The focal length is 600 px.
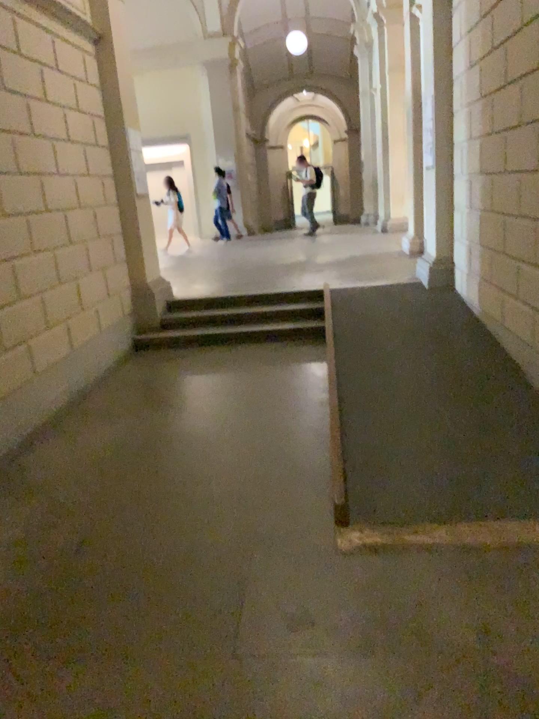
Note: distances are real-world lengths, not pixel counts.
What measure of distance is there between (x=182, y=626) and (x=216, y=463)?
1348 mm

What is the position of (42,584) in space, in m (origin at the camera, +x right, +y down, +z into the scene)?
(-0.94, 0.97, 2.50)

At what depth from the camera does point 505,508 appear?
270 centimetres

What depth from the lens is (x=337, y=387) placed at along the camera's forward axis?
401 centimetres

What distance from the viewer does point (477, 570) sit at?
2.33m

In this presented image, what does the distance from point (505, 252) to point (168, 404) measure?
2.68 meters

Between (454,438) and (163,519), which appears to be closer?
(163,519)

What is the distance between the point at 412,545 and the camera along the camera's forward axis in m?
2.51

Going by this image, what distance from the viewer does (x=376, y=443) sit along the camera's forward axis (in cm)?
333

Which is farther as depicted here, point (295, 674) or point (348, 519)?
point (348, 519)

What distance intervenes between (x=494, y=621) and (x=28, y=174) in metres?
3.99

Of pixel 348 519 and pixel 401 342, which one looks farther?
pixel 401 342

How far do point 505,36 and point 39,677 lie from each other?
171 inches

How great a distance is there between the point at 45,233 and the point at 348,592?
3.49m

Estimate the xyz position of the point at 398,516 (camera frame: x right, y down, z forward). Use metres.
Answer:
(0.59, 0.74, 2.70)

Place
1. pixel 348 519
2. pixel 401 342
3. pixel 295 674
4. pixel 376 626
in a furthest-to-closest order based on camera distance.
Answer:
1. pixel 401 342
2. pixel 348 519
3. pixel 376 626
4. pixel 295 674

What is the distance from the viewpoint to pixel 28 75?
439cm

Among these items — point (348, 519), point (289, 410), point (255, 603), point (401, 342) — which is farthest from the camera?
point (401, 342)

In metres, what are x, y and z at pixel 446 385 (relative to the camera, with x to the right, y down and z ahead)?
(1.17, 0.22, 3.95)

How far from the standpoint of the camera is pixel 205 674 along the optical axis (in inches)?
76.8

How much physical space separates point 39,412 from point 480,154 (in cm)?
383

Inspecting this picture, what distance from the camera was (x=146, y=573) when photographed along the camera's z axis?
8.22ft

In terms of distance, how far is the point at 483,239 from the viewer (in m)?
4.73
